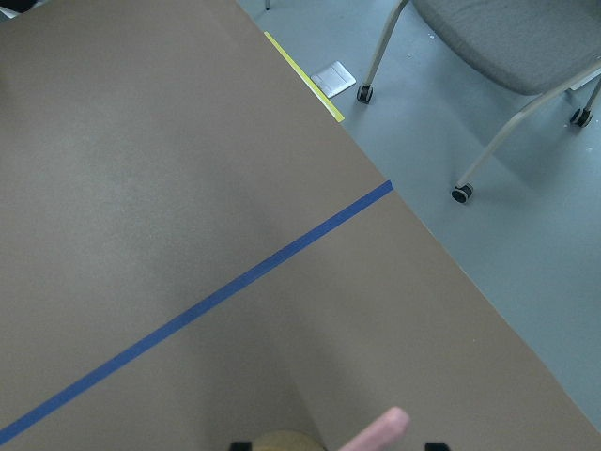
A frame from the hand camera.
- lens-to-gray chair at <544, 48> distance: 96.9 cm
